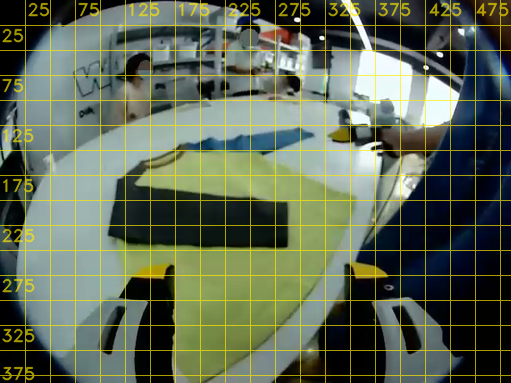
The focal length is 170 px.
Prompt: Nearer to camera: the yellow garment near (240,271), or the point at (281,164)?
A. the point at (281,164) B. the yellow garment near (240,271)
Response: B

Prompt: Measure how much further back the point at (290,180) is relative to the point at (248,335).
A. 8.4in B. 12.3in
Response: A

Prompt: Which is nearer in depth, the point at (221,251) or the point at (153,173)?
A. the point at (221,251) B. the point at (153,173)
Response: A

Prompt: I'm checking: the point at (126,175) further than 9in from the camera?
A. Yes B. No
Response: A

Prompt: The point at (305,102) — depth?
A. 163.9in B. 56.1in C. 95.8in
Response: B

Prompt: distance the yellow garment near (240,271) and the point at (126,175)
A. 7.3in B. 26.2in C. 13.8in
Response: C

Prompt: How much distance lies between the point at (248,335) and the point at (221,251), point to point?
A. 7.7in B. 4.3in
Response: B

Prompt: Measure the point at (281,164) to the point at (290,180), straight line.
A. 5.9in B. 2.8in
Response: B

